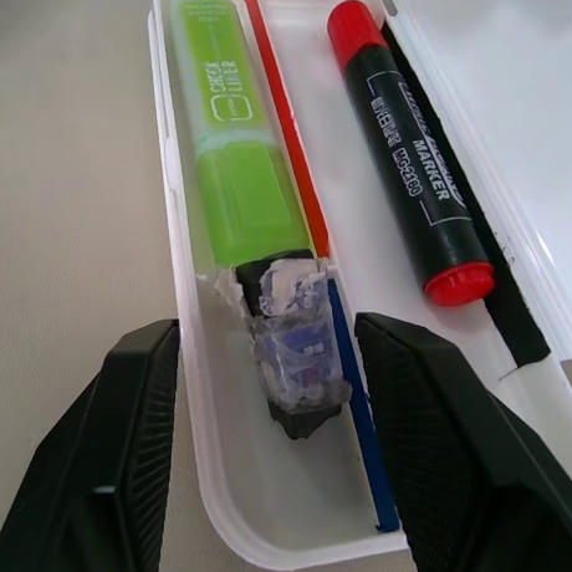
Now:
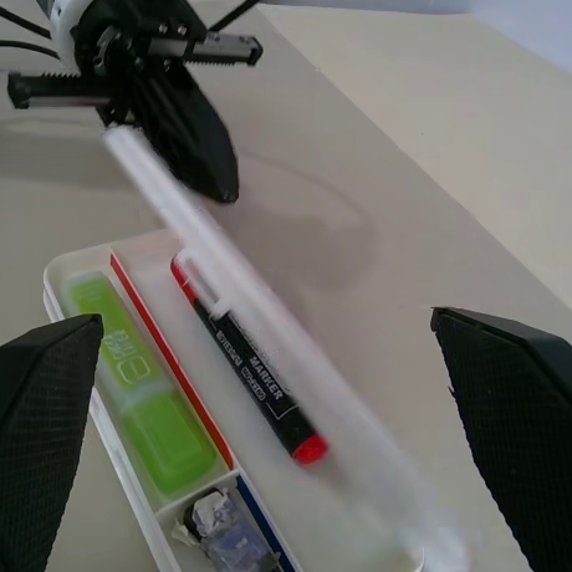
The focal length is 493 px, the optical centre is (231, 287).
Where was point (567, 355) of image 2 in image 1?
on the gripper
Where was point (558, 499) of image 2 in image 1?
on the gripper
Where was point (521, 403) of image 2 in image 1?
on the gripper
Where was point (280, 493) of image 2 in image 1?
hidden
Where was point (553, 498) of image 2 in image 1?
on the gripper
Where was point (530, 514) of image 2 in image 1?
on the gripper
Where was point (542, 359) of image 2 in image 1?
on the gripper
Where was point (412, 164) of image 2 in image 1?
out of view
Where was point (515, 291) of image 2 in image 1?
out of view
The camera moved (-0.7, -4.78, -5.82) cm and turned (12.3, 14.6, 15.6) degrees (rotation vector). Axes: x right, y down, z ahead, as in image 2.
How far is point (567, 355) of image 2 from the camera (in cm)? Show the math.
Match in image 1: it moves with the camera, so can't triangulate
Depth ≈ 7.1 cm
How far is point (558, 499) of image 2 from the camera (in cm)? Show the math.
Match in image 1: it moves with the camera, so can't triangulate
Depth ≈ 6.6 cm
